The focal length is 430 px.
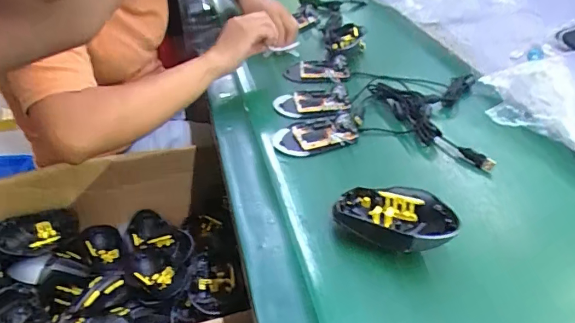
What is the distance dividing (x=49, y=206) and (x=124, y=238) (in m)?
0.138

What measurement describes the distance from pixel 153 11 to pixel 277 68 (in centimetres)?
23.7

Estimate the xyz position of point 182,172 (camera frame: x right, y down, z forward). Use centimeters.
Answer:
(-19.2, 2.1, 79.1)

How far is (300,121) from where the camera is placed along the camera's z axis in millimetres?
587

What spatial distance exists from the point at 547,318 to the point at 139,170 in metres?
0.642

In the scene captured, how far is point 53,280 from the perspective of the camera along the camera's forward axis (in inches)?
27.06

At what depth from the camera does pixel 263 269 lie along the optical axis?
1.329 feet

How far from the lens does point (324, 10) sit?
2.906ft

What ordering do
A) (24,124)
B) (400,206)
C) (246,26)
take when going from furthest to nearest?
(24,124)
(246,26)
(400,206)

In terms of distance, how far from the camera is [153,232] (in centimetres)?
78.0

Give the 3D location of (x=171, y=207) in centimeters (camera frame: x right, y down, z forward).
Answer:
(-22.1, 8.8, 81.8)

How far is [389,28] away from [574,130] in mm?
621

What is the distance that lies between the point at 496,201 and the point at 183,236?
504mm

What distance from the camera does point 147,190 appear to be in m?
0.794

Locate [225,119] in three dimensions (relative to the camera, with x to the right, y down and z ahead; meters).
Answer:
(-0.088, -0.060, 0.618)

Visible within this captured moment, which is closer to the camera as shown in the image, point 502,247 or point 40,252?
point 502,247

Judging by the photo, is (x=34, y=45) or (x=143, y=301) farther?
(x=143, y=301)

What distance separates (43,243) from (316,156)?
479 mm

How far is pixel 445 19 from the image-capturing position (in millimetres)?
901

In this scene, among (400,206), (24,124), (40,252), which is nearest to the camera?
(400,206)

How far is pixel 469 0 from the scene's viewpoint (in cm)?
93.5

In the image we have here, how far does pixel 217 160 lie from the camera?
0.773 metres
